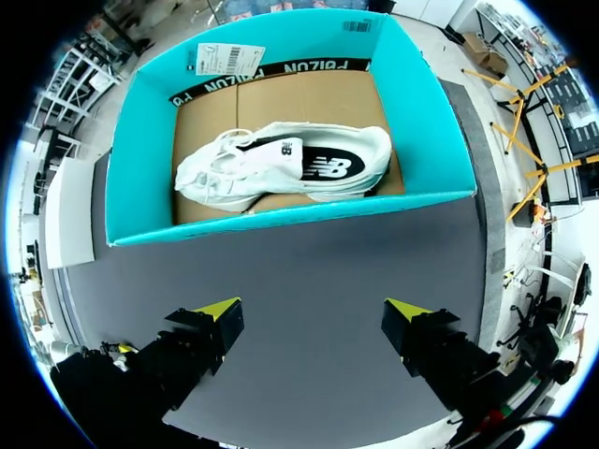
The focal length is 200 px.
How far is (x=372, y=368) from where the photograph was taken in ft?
0.95

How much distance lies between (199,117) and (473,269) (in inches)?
23.76

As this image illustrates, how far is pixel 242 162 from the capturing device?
0.643 ft

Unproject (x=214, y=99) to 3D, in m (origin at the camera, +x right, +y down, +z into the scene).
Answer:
(-0.188, -0.249, 0.279)

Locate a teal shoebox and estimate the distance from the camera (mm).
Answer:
[426, 122], 180 mm

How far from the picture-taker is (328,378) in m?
0.29

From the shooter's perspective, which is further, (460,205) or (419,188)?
(460,205)

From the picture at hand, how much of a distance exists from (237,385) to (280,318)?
0.21 meters

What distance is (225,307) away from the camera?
0.292ft

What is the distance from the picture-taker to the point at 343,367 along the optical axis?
290 millimetres

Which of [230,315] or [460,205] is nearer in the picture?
[230,315]

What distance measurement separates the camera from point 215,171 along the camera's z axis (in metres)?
0.20

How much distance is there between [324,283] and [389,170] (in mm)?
201

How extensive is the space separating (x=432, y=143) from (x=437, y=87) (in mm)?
69

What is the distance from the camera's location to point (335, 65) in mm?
265

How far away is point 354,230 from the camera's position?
0.29 meters

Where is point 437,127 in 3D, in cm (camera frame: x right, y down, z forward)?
(13.7, -11.3, 16.3)
